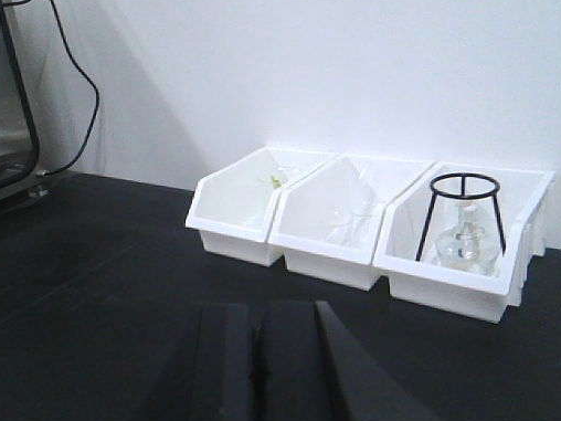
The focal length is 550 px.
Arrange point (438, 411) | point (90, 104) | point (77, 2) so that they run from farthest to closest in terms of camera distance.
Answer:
point (90, 104)
point (77, 2)
point (438, 411)

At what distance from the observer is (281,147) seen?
0.984 meters

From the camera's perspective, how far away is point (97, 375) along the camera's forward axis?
0.624m

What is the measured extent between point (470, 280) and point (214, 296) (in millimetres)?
329

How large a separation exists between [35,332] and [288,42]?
578 millimetres

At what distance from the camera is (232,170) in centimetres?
91.3

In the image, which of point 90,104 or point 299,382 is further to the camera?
point 90,104

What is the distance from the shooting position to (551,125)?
0.730 metres

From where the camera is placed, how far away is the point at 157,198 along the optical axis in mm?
1130

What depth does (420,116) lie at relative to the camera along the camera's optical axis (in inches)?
32.34

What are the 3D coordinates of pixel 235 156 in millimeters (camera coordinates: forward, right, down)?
(1053, -86, -105)

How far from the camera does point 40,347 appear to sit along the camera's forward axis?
684 millimetres

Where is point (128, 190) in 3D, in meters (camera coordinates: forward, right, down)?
(1.191, -0.334, -0.044)

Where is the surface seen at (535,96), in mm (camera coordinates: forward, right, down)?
(727, 329, -148)

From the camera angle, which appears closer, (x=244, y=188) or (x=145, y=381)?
(x=145, y=381)

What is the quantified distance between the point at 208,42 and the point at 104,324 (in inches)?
21.13

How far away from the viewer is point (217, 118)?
3.418 ft

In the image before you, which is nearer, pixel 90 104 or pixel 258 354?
pixel 258 354

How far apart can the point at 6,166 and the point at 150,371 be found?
74.6cm

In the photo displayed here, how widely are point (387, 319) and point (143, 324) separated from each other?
309 millimetres

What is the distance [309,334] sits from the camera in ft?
0.339

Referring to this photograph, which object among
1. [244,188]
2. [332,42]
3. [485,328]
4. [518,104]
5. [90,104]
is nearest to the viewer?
[485,328]

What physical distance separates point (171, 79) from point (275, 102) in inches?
9.64
